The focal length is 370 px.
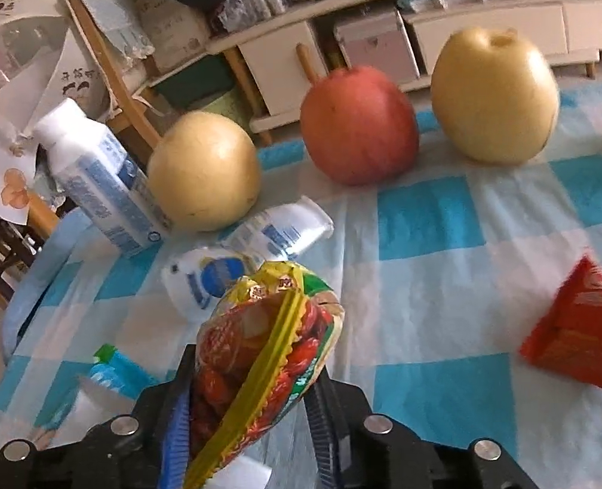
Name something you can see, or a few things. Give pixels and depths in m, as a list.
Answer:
- blue label [99,179]: 0.232 m
- yellow pear [203,173]: 0.218 m
- red apple [359,125]: 0.194 m

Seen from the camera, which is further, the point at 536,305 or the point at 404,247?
the point at 404,247

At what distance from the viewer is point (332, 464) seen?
0.237 feet

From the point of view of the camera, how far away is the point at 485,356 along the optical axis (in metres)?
0.127

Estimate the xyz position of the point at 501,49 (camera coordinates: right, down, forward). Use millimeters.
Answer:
(110, -104, 156)

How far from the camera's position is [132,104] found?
110.0 cm

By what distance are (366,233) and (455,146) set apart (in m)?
0.081

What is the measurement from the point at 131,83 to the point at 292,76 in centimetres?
57.0

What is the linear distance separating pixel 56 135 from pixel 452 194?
0.260 metres

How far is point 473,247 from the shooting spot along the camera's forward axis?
0.165 m

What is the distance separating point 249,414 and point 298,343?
0.071 feet

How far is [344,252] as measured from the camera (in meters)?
0.195

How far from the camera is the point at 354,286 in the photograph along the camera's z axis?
0.580 feet

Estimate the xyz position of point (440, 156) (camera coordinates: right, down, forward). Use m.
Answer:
(0.090, -0.057, 0.220)

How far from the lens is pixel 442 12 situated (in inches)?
35.71

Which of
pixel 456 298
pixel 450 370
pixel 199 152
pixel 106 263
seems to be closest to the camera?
pixel 450 370

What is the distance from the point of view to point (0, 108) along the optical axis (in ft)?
2.640

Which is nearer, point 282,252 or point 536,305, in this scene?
point 536,305
